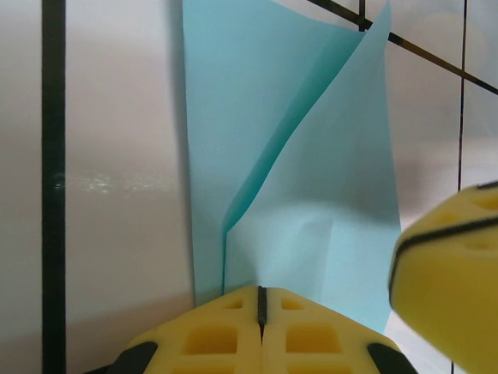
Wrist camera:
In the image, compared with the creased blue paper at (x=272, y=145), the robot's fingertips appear lower.
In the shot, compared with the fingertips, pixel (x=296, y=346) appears lower.
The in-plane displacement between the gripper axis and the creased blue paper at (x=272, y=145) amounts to 0.00 meters to the right and 0.04 meters up.
